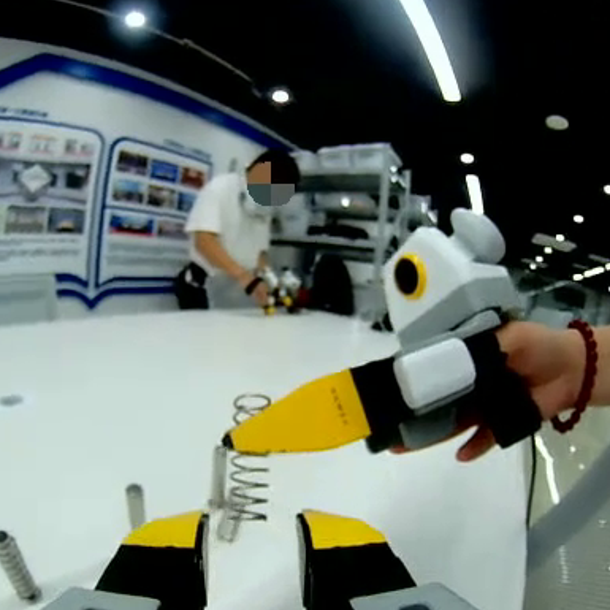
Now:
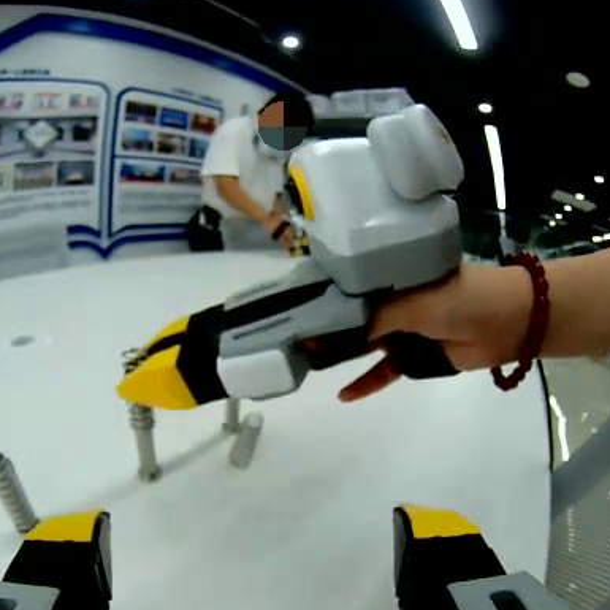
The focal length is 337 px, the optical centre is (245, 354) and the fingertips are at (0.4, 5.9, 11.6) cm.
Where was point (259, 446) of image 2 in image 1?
[245, 520]
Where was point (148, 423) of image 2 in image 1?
[139, 500]
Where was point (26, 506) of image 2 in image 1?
[27, 577]
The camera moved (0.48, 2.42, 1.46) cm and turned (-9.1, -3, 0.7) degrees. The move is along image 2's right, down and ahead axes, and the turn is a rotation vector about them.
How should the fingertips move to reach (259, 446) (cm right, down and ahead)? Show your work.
Same point in image 1: (245, 520)
Lens distortion: too large to triangulate
Estimated depth ≈ 25.6 cm
Right of the camera = (x − centre x) × depth / focal length = (259 − 245) × 25.6 / 337 = 1.1 cm
Down from the camera = (y − centre y) × depth / focal length = (446 − 354) × 25.6 / 337 = 7.0 cm
Offset = (right, down, depth) − fingertips = (1.1, 7.0, 25.6) − (0.4, 5.9, 11.6) = (0.7, 1.1, 14.0) cm
Would the fingertips close on that exact spot? no
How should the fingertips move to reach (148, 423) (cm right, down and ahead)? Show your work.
Same point in image 1: (139, 500)
Lens distortion: too large to triangulate
Estimated depth ≈ 19.5 cm
Right of the camera ≈ -5.9 cm
Down from the camera ≈ 4.2 cm
Offset = (right, down, depth) − fingertips = (-5.9, 4.2, 19.5) − (0.4, 5.9, 11.6) = (-6.3, -1.7, 7.9) cm
Would the fingertips close on that exact spot? no
